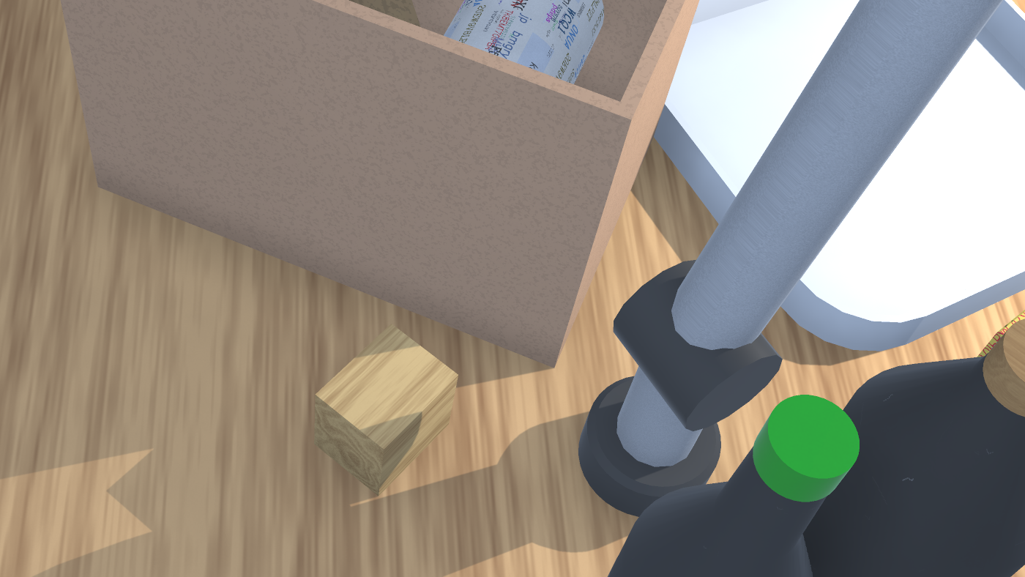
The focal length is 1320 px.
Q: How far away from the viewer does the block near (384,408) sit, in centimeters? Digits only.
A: 68.2
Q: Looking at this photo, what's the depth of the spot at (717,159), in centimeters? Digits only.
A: 88.0
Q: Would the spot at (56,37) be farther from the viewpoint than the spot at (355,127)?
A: yep
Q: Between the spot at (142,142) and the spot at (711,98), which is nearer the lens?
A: spot at (142,142)
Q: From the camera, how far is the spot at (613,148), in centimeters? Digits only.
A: 61.4
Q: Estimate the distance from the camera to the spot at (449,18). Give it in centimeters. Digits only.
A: 86.1
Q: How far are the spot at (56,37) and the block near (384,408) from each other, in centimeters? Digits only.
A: 37.6
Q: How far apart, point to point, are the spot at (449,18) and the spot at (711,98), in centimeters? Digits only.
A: 19.1
